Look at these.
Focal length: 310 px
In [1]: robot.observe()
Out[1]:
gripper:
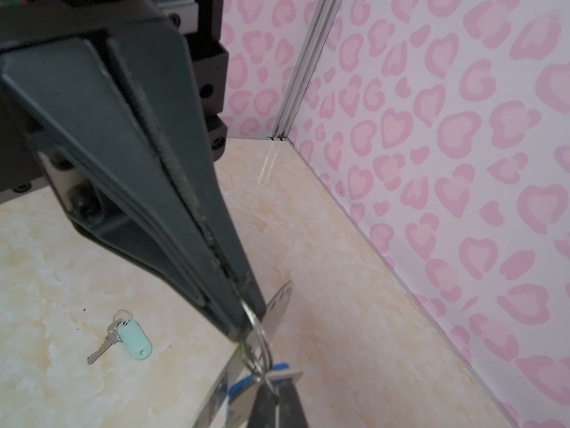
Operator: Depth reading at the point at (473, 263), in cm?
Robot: 52.9 cm
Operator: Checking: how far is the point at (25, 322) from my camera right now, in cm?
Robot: 31.6 cm
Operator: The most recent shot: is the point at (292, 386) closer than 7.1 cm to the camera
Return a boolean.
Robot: False
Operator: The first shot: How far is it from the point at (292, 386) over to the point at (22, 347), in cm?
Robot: 34.5 cm
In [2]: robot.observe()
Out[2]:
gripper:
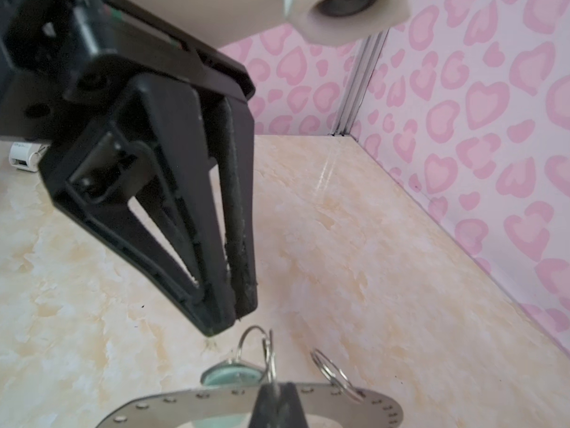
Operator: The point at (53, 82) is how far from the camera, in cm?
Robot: 9.2 cm
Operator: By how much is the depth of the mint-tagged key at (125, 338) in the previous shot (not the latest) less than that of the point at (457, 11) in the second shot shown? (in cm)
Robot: 22.7 cm
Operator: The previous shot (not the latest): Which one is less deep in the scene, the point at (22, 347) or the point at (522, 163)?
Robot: The point at (22, 347)
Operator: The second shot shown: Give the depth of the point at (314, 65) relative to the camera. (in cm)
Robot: 72.4 cm
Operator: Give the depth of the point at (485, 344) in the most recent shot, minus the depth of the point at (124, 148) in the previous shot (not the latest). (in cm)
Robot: 33.2 cm
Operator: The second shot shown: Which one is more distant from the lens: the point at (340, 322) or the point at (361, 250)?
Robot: The point at (361, 250)
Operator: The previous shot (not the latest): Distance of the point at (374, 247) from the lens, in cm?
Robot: 66.9 cm
